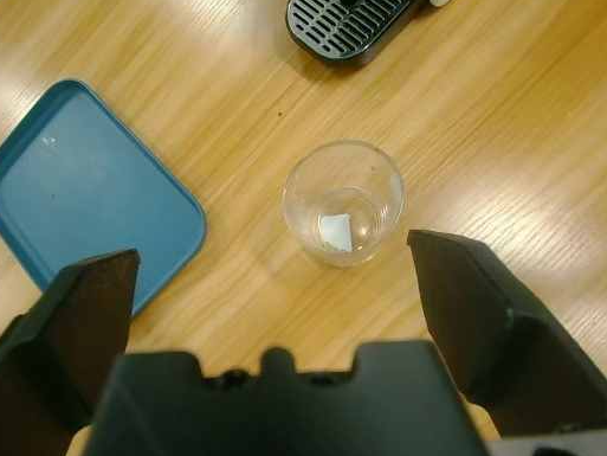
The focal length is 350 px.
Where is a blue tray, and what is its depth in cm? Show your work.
Location: (73, 191)
Edges: (24, 267), (147, 148)
Span in the image = sqrt((147 - 24)^2 + (267 - 148)^2) = 171 px
Real span: about 17.4 cm
Distance from the camera = focal length * real span / span in the image = 350 * 17.4 / 171 = 35.6 cm
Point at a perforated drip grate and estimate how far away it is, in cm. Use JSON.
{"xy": [342, 8], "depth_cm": 28.0}
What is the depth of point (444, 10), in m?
0.287
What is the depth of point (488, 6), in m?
0.279
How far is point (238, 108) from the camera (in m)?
0.321
